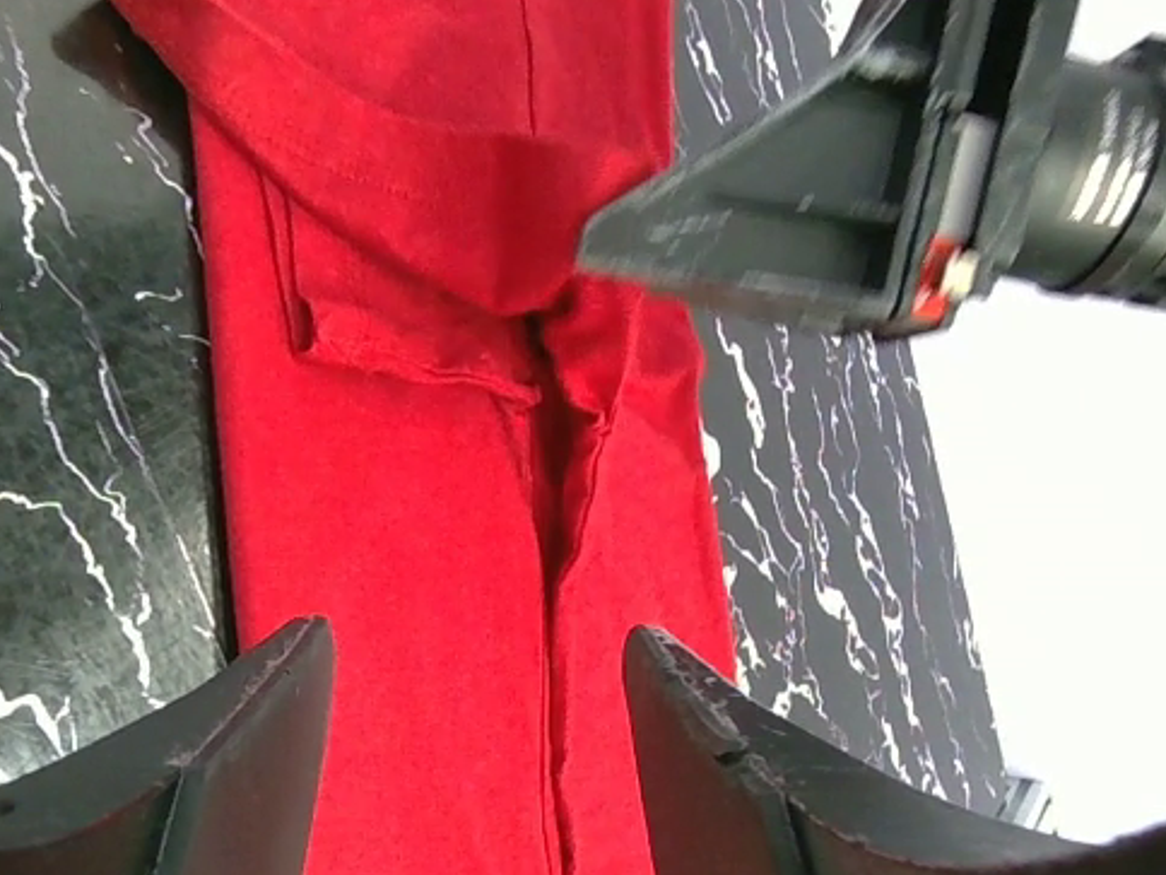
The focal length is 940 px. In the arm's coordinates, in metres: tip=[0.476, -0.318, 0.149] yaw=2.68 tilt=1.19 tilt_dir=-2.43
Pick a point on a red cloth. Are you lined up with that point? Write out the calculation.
Red cloth: at (463, 420)
Spot straight below the gripper: (126, 660)
Error right in the picture ≈ 0.104 m
Error up in the picture ≈ 0.083 m
Picture right, in the arm's axes = (cos(yaw), sin(yaw)) = (cos(2.68), sin(2.68)) = (-0.895, 0.445)
Picture up, in the arm's axes = (-sin(yaw), cos(yaw)) = (-0.445, -0.895)
Move = error right * picture right + error up * picture up = 0.104 * (-0.895, 0.445) + 0.083 * (-0.445, -0.895) = (-0.130, -0.028) m
Goal = tip + move = (0.476, -0.318) + (-0.130, -0.028) = (0.346, -0.346) m
Length of the move = sqrt((-0.130)^2 + (-0.028)^2) = 0.133 m
Lined up (within 0.02 m)? 0.133 >= 0.02, so no
